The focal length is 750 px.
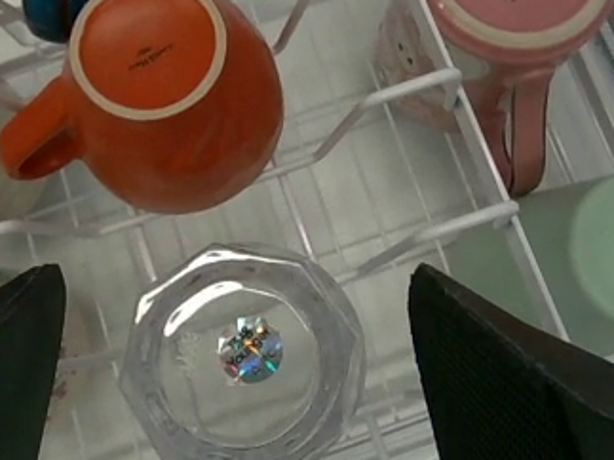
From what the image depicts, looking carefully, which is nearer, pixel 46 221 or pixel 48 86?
pixel 48 86

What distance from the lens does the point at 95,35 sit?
0.172 metres

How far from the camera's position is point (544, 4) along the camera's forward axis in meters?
0.305

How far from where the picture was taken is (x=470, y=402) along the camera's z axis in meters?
0.110

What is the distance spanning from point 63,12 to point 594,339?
8.73 inches

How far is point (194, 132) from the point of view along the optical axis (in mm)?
179

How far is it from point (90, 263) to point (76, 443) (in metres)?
0.103

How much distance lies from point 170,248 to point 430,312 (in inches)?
13.01

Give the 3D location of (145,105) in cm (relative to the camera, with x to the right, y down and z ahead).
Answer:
(-3.8, -2.9, 17.1)

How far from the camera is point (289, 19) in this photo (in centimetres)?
45.2

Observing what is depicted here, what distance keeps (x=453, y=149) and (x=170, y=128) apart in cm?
30.5

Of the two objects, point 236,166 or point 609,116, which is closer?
point 236,166

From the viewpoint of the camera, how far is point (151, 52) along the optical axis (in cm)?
17.2

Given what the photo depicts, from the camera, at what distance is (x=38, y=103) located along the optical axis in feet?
0.628

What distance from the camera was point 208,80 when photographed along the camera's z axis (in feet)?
0.563

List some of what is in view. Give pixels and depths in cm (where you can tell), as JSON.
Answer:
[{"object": "clear glass", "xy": [244, 360]}, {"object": "orange cup", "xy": [173, 94], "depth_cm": 17.1}]

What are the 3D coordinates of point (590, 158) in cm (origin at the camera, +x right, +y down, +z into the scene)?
(16.9, -4.4, 46.2)

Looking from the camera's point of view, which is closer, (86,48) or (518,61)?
(86,48)
